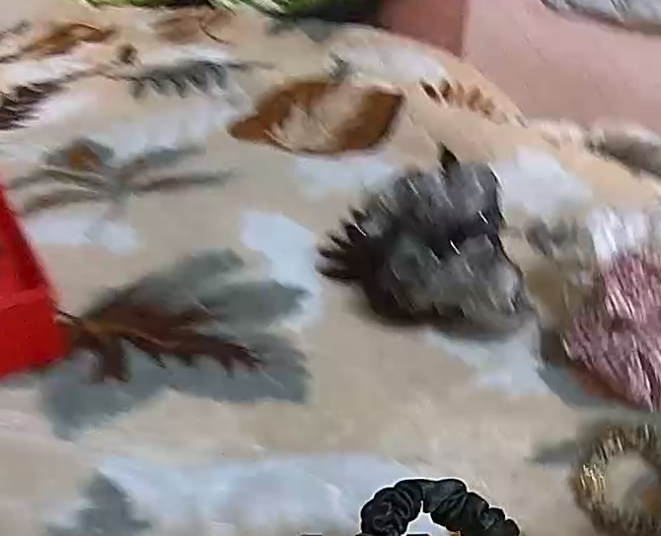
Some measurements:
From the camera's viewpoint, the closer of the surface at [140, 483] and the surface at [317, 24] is the surface at [140, 483].
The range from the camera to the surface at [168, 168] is 431 millimetres.
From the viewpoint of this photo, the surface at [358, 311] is 308 millimetres away.
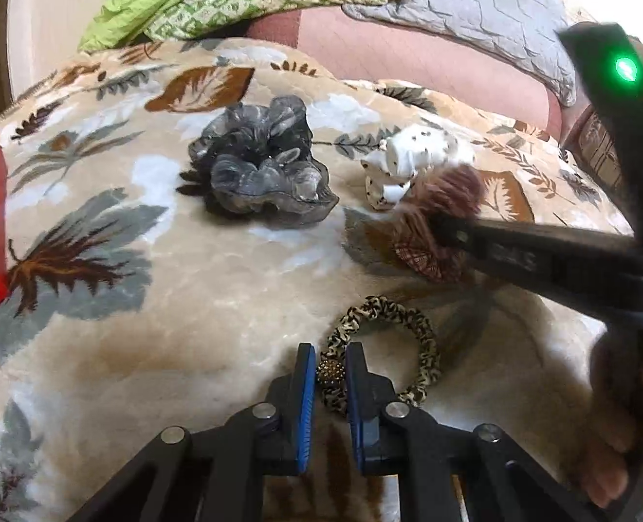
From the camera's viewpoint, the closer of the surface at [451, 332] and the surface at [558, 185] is the surface at [451, 332].
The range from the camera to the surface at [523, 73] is 498 millimetres.
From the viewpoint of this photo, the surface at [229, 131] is 176 millimetres away.
